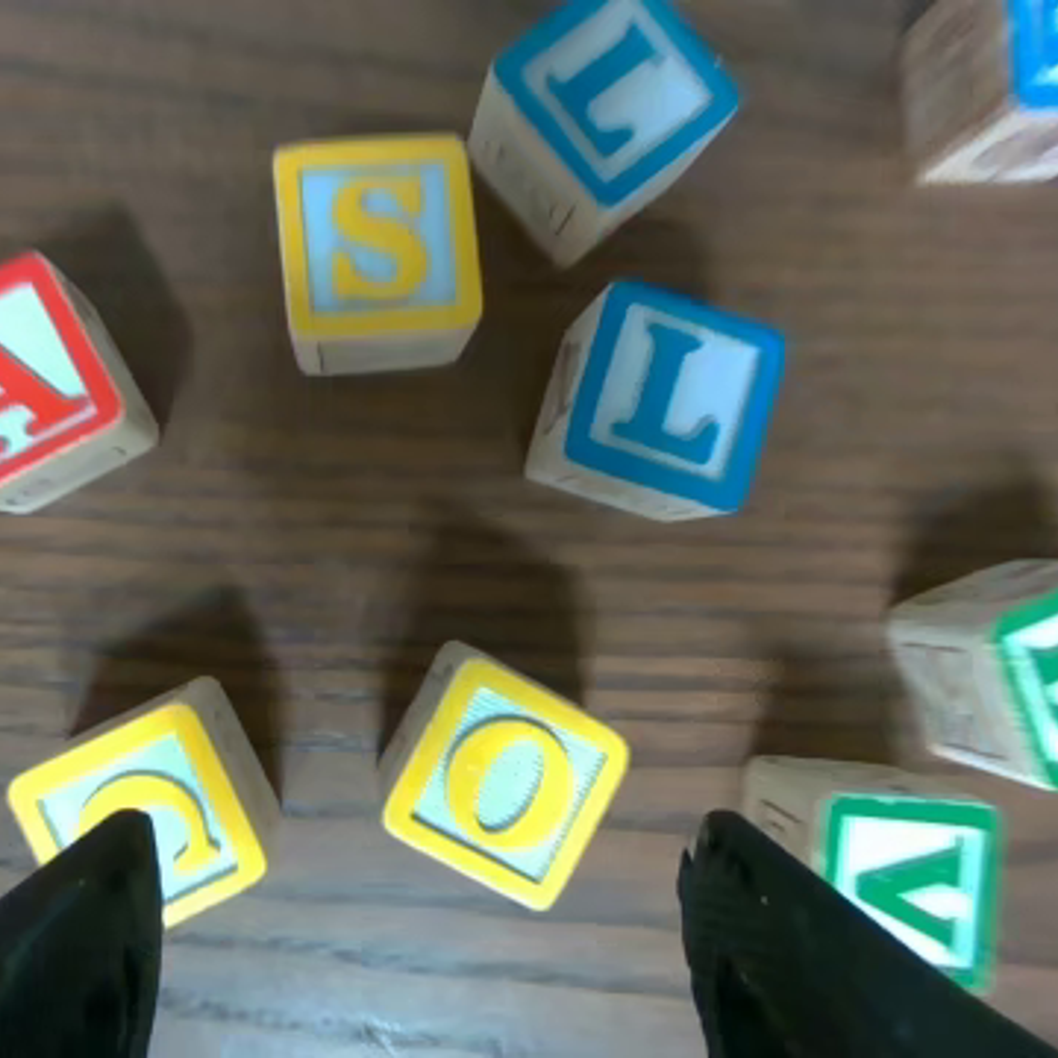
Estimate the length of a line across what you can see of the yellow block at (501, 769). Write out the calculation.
Real size ≈ 3.0 cm
Endpoints: (450, 864), (546, 688)
Size in pixels = √((546 - 450)² + (864 - 688)²) = 200 px
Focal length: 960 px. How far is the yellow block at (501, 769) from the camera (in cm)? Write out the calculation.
Distance = focal length · real size / size in pixels = 960 · 3.0 / 200 = 14.4 cm
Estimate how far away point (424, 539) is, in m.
0.17
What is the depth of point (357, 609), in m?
0.17
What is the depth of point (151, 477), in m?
0.17
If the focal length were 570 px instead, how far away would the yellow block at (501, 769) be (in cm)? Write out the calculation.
Distance = focal length · real size / size in pixels = 570 · 3.0 / 200 = 8.6 cm
